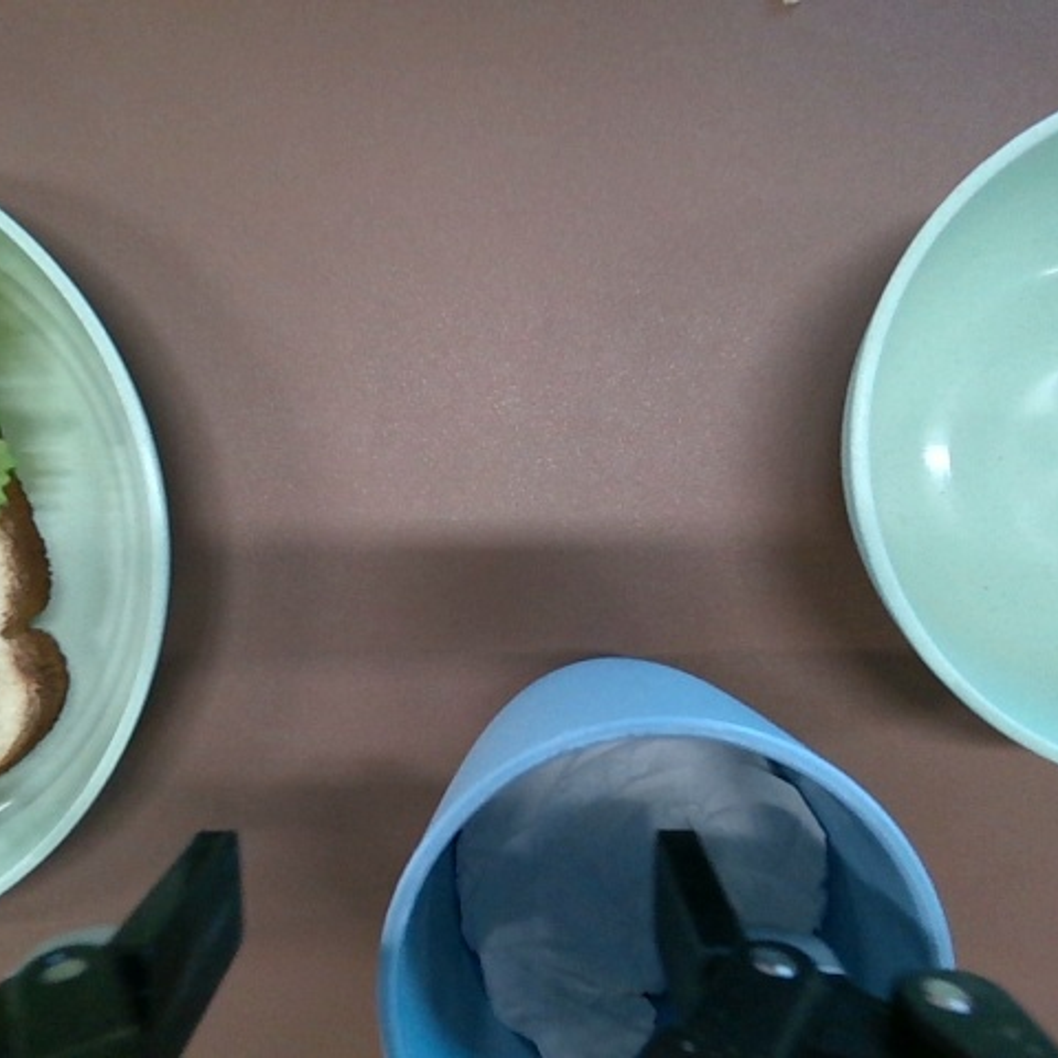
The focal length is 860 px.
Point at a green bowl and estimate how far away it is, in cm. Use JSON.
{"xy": [1019, 439], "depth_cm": 19.6}
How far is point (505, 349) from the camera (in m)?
0.215
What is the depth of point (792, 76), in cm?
20.8
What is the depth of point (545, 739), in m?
0.118
